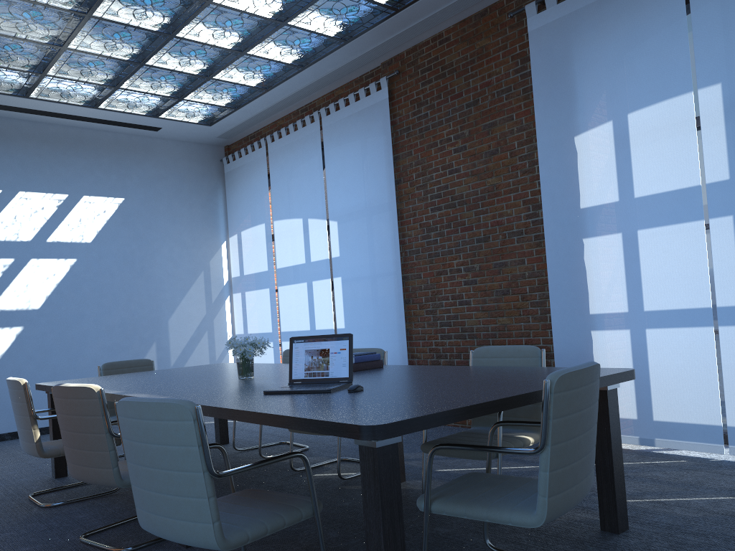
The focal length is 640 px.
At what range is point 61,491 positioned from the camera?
493 cm

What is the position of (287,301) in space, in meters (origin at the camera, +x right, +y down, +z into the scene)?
(-1.08, 0.01, 8.59)

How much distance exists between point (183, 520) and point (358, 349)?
9.71 feet

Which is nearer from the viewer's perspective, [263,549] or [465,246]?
[263,549]

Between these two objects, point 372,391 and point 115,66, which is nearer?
point 372,391

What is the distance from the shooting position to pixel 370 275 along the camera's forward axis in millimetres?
7271

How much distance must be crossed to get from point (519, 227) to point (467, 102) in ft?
4.55

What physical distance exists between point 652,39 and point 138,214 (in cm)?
687

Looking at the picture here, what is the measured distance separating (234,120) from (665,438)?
6.66m

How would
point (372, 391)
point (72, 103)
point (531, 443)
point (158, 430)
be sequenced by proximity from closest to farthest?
point (158, 430), point (372, 391), point (531, 443), point (72, 103)

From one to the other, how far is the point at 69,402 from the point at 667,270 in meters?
4.11

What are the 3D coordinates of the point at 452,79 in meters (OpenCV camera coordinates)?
(0.85, -2.20, 6.32)

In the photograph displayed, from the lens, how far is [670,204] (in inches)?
184

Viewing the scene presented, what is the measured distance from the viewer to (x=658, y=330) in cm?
477

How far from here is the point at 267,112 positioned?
8.48m

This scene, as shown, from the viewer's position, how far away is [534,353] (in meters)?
3.93

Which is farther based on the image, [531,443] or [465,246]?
[465,246]

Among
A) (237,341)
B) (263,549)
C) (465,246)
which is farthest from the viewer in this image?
(465,246)

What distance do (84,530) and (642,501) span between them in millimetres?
3323

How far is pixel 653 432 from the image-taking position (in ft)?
15.9

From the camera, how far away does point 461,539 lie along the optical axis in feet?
10.7

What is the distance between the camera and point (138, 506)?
2580 mm

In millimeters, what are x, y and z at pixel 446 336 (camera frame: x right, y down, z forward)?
(805, 369, 6518)
